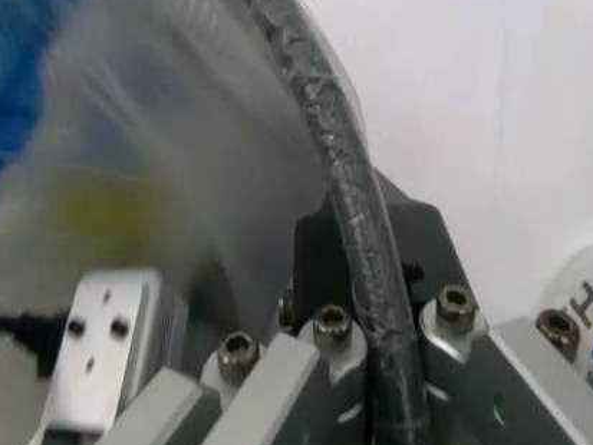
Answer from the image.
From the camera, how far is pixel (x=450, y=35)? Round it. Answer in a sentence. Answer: From the viewpoint of this photo, pixel (x=450, y=35) is 41 centimeters away.
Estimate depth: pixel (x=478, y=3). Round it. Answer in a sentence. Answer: The camera is separated from pixel (x=478, y=3) by 40 centimeters.
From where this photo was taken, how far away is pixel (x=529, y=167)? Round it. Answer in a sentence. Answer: The distance from the camera to pixel (x=529, y=167) is 44 centimeters.
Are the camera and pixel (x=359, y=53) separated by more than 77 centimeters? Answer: No.
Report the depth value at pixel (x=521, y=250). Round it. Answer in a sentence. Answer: From the viewpoint of this photo, pixel (x=521, y=250) is 46 centimeters away.
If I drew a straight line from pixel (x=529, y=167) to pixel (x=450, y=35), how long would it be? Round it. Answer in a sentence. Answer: The distance of pixel (x=529, y=167) from pixel (x=450, y=35) is about 12 centimeters.
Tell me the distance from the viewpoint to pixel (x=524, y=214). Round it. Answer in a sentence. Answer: Pixel (x=524, y=214) is at a depth of 45 centimeters.
